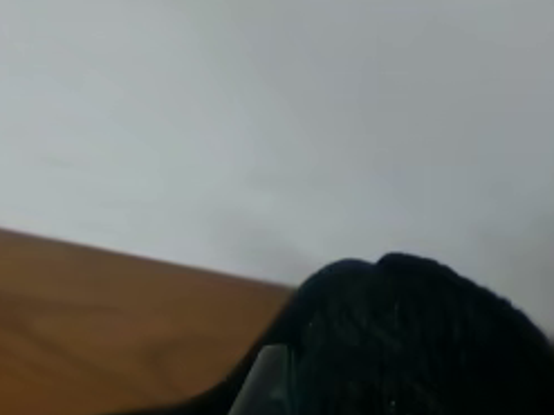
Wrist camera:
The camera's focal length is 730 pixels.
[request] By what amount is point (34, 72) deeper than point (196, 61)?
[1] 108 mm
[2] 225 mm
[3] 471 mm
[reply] [1]
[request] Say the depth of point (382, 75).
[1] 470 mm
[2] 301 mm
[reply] [1]
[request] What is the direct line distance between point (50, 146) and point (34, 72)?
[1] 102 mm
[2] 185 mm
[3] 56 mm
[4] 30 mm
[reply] [1]
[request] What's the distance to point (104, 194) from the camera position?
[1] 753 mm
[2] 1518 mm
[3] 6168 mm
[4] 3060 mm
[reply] [1]
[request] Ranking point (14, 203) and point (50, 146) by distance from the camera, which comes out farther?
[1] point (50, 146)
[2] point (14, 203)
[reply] [2]
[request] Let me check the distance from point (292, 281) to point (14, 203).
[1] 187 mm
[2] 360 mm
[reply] [2]
